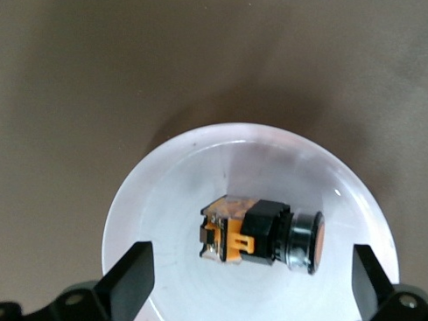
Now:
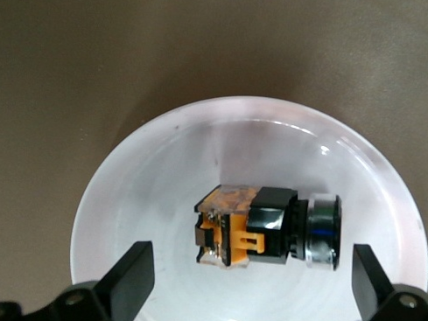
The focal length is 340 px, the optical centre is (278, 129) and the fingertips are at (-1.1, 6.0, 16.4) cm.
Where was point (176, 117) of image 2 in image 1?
[194, 136]
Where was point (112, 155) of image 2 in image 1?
[140, 164]
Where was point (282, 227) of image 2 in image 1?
[269, 234]
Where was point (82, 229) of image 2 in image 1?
[113, 223]
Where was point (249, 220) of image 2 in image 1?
[243, 225]
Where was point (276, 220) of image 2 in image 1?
[265, 227]
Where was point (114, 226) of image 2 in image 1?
[138, 222]
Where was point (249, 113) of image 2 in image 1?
[253, 137]
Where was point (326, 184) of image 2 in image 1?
[314, 202]
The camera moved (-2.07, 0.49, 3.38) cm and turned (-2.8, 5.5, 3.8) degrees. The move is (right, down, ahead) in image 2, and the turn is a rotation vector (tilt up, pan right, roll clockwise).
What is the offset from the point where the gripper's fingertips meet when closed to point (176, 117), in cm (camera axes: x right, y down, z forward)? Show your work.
Match in image 1: (194, 136)
Lens distortion: small
With the camera's turn undone = (194, 136) rotated by (2.8, -5.5, -3.8) degrees = (159, 126)
Shift in x = 159 - 176 = -17 px
Pixels from centre = 159 - 278 = -119 px
Depth = (focal length × move right - pixels from centre × move ahead) / shift = (340 × (-2.07) - (-119) × 3.38) / (-17) = (-703.8 - (-402.22)) / (-17) = -301.58 / (-17) = 17.7 cm
Right of the camera = (x - centre x) × depth / focal length = (176 - 278) × 17.7 / 340 = -5.3 cm
Down from the camera = (y - centre y) × depth / focal length = (117 - 129) × 17.7 / 340 = -0.6 cm
Offset = (right, down, depth) - fingertips = (-5.3, -0.6, 17.7) - (-1.1, 6.0, 16.4) = (-4.2, -6.6, 1.3) cm
Would the fingertips close on that exact spot? no
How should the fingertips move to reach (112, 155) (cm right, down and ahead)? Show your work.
Match in image 1: (140, 164)
Lens distortion: small
With the camera's turn undone = (140, 164) rotated by (2.8, -5.5, -3.8) degrees = (103, 159)
Shift in x = 103 - 112 = -9 px, too small to triangulate
Estimated depth ≈ 17.1 cm
Right of the camera = (x - centre x) × depth / focal length = (112 - 278) × 17.1 / 340 = -8.3 cm
Down from the camera = (y - centre y) × depth / focal length = (155 - 129) × 17.1 / 340 = 1.3 cm
Offset = (right, down, depth) - fingertips = (-8.3, 1.3, 17.1) - (-1.1, 6.0, 16.4) = (-7.2, -4.7, 0.7) cm
Would the fingertips close on that exact spot? no
